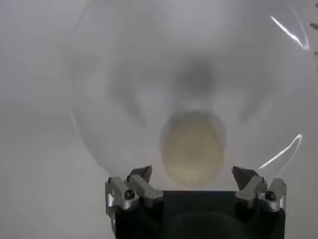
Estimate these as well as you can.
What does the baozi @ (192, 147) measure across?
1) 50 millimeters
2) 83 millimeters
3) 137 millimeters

2) 83 millimeters

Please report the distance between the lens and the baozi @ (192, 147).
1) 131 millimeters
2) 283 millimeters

2) 283 millimeters

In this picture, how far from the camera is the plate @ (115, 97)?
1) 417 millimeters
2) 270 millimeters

2) 270 millimeters

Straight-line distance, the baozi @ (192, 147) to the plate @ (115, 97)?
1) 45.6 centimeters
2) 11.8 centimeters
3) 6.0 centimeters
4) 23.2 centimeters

2) 11.8 centimeters

